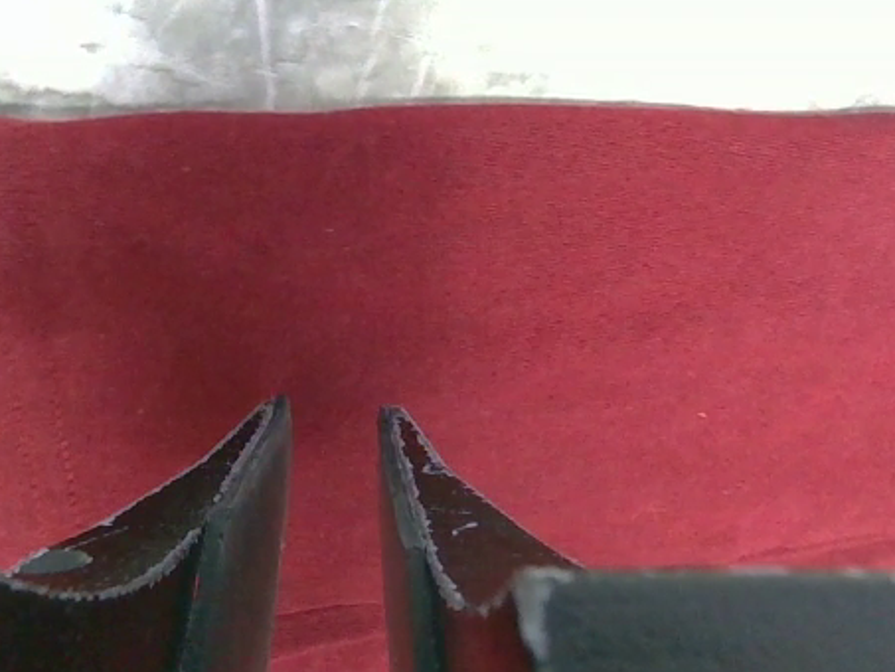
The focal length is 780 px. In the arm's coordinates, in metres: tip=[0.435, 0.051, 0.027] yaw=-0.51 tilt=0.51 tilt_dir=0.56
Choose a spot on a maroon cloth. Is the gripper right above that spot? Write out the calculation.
Maroon cloth: pixel (696, 335)
Spot straight below the gripper: (320, 392)
Gap right in the image: about 0.087 m
Gap up in the image: about 0.004 m
Image right, in the arm's axes = (cos(yaw), sin(yaw)) = (cos(-0.51), sin(-0.51)) = (0.873, -0.488)
Image up, in the arm's axes = (-sin(yaw), cos(yaw)) = (0.488, 0.873)
Move = gap right * image right + gap up * image up = 0.087 * (0.873, -0.488) + 0.004 * (0.488, 0.873) = (0.078, -0.039) m
Goal = tip + move = (0.435, 0.051) + (0.078, -0.039) = (0.513, 0.012) m
Length of the move = sqrt(0.078^2 + (-0.039)^2) = 0.087 m
Lined up (within 0.02 m)? 0.087 >= 0.02, so no
